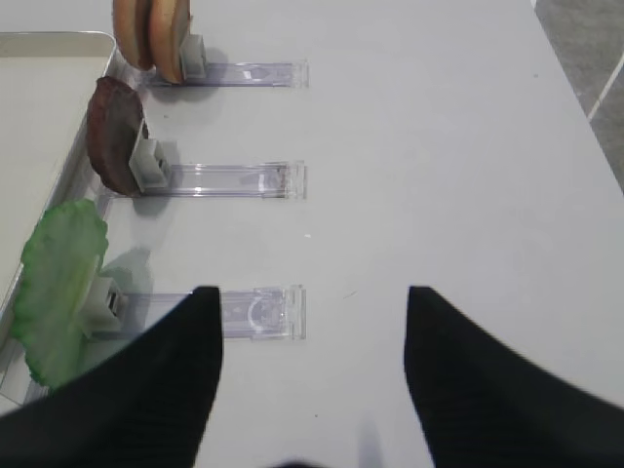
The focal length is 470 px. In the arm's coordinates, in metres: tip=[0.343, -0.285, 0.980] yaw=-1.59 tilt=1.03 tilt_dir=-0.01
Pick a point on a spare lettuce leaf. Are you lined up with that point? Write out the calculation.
Spare lettuce leaf: pixel (58, 287)
Spot straight below the gripper: (318, 462)
Offset right in the image ≈ -0.136 m
Offset up in the image ≈ 0.071 m
Image right, in the arm's axes = (cos(yaw), sin(yaw)) = (cos(-1.59), sin(-1.59)) = (-0.019, -1.000)
Image up, in the arm's axes = (-sin(yaw), cos(yaw)) = (1.000, -0.019)
Move = offset right × image right + offset up × image up = -0.136 × (-0.019, -1.000) + 0.071 × (1.000, -0.019) = (0.074, 0.135) m
New position = tip + move = (0.343, -0.285) + (0.074, 0.135) = (0.417, -0.150) m
Distance to move = √(0.074² + 0.135²) = 0.154 m
Lined up (within 0.02 m)? 0.154 ≥ 0.02, so no
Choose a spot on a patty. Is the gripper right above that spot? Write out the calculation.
Patty: pixel (112, 135)
Spot straight below the gripper: (318, 462)
Offset right in the image ≈ -0.136 m
Offset up in the image ≈ 0.185 m
Image right, in the arm's axes = (cos(yaw), sin(yaw)) = (cos(-1.59), sin(-1.59)) = (-0.019, -1.000)
Image up, in the arm's axes = (-sin(yaw), cos(yaw)) = (1.000, -0.019)
Move = offset right × image right + offset up × image up = -0.136 × (-0.019, -1.000) + 0.185 × (1.000, -0.019) = (0.188, 0.132) m
New position = tip + move = (0.343, -0.285) + (0.188, 0.132) = (0.531, -0.153) m
Distance to move = √(0.188² + 0.132²) = 0.230 m
Lined up (within 0.02 m)? 0.230 ≥ 0.02, so no
